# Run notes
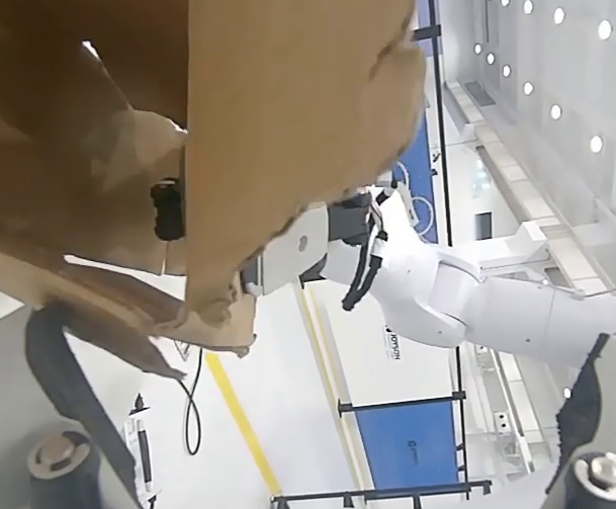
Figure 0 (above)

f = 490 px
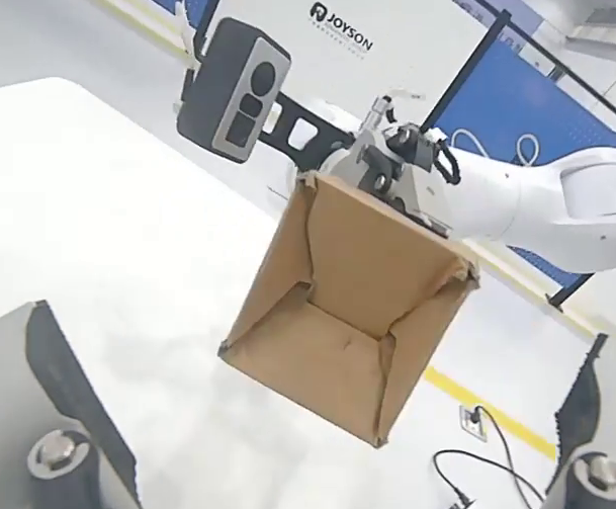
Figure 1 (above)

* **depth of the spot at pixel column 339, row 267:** 0.6 ft
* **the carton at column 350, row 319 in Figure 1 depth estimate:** 0.7 ft
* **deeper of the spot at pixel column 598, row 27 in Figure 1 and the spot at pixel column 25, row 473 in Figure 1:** the spot at pixel column 598, row 27 in Figure 1
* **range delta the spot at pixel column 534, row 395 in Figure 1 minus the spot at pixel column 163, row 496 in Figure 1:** 5.8 ft
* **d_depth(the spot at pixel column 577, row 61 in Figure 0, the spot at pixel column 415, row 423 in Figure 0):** 6.6 ft
